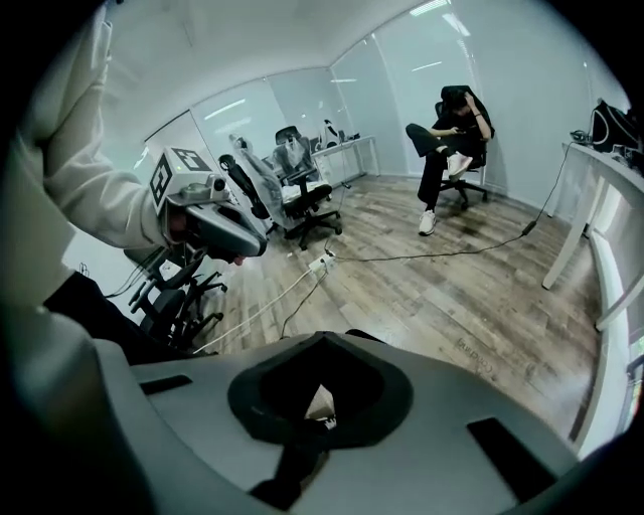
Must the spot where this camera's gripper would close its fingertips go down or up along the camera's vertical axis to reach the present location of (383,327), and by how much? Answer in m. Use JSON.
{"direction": "down", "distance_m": 0.280}

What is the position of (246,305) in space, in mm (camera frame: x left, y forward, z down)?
(632, 1124, 380)

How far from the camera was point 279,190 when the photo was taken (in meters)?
1.18

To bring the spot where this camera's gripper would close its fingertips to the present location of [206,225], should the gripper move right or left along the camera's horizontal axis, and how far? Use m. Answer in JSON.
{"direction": "left", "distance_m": 0.122}

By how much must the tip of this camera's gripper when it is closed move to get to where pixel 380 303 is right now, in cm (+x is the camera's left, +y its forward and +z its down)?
(-31.0, 66.3, 18.8)

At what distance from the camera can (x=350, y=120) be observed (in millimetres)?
2258

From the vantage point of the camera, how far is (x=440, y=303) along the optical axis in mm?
640

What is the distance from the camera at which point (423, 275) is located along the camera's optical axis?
0.80 meters

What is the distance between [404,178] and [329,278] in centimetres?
216.6

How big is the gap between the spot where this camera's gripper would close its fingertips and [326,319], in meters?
0.76

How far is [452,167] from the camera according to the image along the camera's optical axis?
67.1cm

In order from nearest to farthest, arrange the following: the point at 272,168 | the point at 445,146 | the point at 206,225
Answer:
the point at 206,225
the point at 445,146
the point at 272,168

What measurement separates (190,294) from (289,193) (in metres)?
1.46

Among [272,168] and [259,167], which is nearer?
[259,167]

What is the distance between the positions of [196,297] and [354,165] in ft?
11.24

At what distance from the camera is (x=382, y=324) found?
2.230 ft

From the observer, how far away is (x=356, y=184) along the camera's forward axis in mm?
2562

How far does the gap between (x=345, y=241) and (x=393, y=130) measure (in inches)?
81.71

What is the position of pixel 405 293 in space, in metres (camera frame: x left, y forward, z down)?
(-0.439, 0.759, 0.189)

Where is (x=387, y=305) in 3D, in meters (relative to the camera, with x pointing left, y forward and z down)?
(-0.334, 0.746, 0.246)

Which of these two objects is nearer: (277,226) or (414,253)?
(414,253)

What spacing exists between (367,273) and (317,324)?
0.45 meters

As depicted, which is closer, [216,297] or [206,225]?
[206,225]

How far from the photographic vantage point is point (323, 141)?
200.7cm

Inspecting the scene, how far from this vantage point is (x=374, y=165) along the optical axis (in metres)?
2.57

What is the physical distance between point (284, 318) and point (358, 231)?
0.96m

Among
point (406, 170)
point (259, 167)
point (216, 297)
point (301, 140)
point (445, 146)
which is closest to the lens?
point (445, 146)
